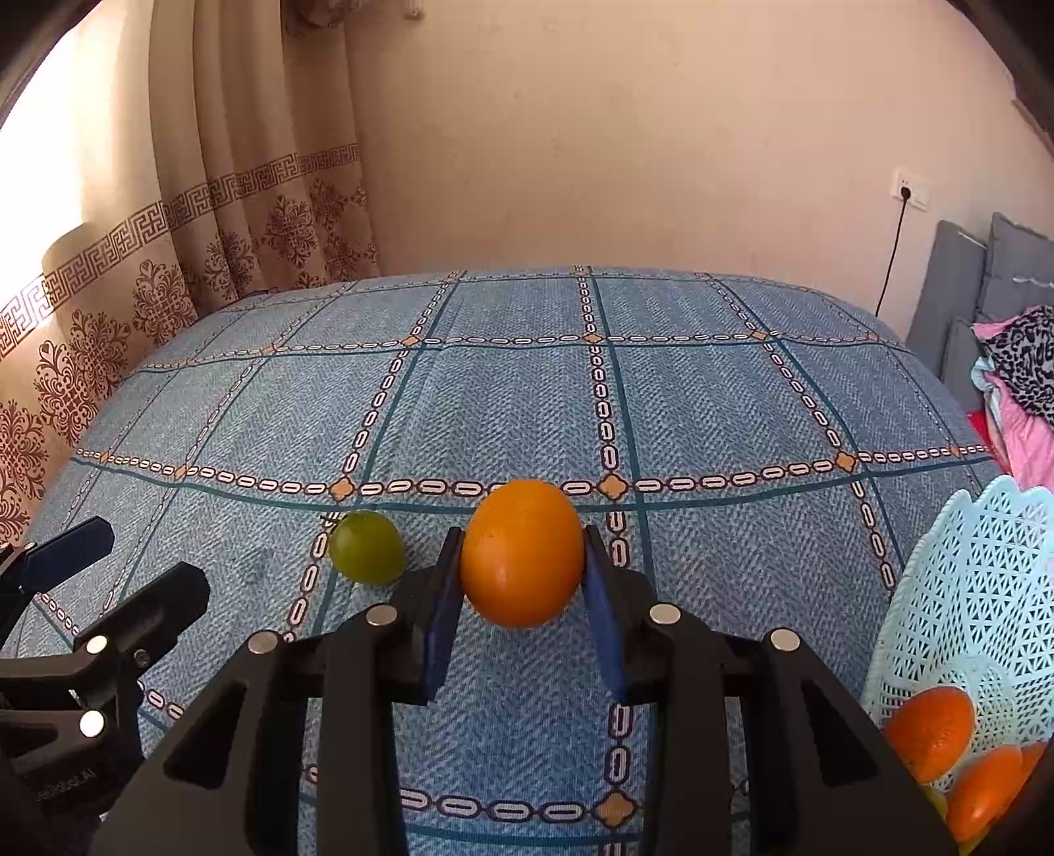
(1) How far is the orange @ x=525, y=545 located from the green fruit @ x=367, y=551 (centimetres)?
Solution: About 6.6 centimetres.
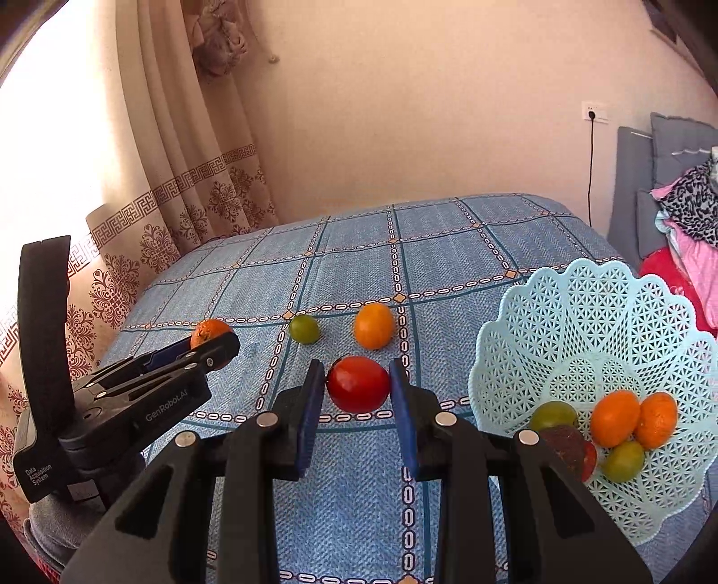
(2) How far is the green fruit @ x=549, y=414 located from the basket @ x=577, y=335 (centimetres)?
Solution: About 9.4 centimetres.
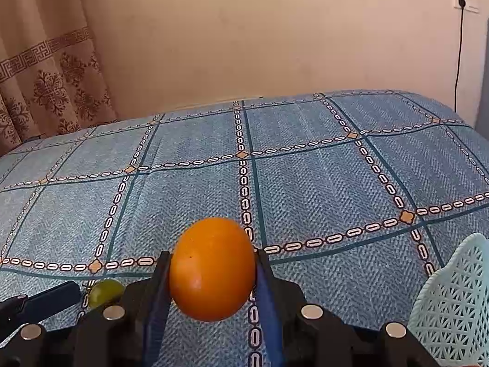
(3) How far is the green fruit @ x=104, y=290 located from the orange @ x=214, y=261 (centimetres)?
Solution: About 10.5 centimetres.
